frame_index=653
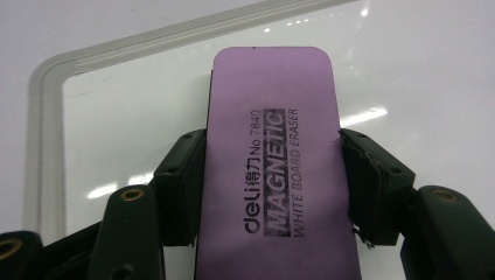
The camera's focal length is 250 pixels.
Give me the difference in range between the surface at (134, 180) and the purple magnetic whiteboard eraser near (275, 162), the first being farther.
3 cm
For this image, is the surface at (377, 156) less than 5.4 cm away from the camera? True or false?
false
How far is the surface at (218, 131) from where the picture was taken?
9 cm
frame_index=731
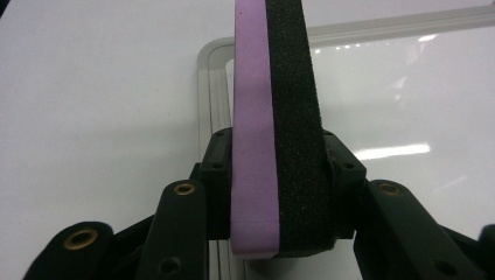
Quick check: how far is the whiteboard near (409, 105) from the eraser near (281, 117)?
10 cm
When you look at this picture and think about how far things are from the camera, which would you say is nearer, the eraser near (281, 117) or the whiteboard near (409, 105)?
the eraser
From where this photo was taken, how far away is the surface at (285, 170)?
7 cm
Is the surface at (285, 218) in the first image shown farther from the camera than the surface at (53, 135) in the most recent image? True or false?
false
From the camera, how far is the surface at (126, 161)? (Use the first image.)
12 cm
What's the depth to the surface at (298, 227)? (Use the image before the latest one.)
8 cm
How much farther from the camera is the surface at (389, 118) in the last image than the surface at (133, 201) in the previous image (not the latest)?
7 cm
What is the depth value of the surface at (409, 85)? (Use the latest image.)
14 cm
